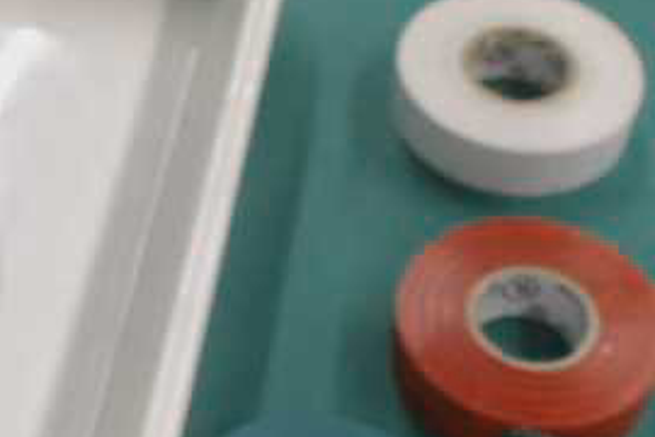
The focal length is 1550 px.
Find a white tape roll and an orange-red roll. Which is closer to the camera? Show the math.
White tape roll: at (517, 83), depth ≈ 48.6 cm
Orange-red roll: at (513, 265), depth ≈ 42.4 cm
Compare the depths: 42.4 < 48.6
Closer to the camera: orange-red roll
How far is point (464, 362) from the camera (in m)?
0.40
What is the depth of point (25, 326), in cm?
42.7
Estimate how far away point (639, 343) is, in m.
0.41
